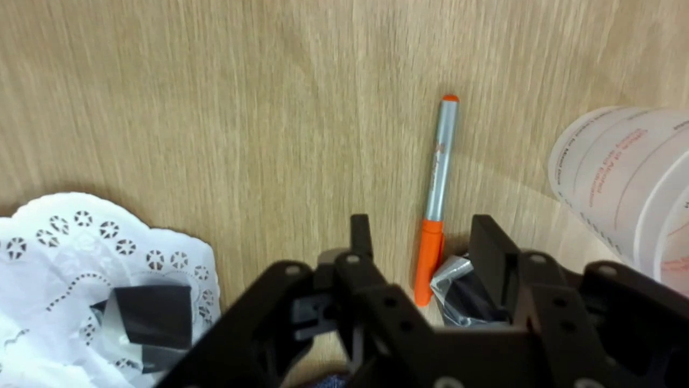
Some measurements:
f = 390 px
| depth at the cup at (608,172) | 7.4 inches |
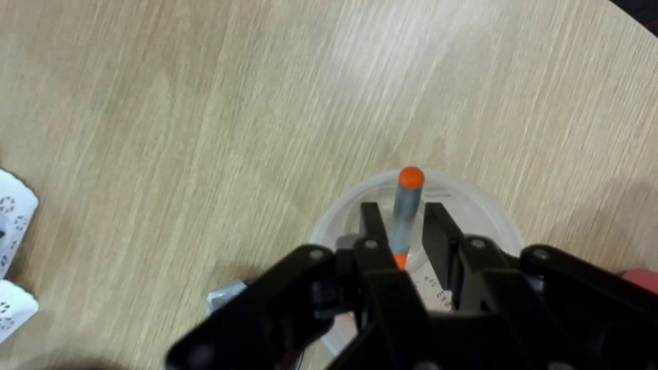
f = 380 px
| depth at the spot at (1,255) | 10.6 inches |
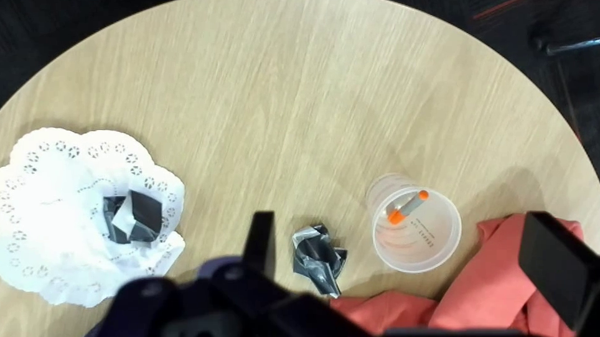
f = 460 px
| depth at the crumpled black-silver wrapper at (318,257) | 21.3 inches |
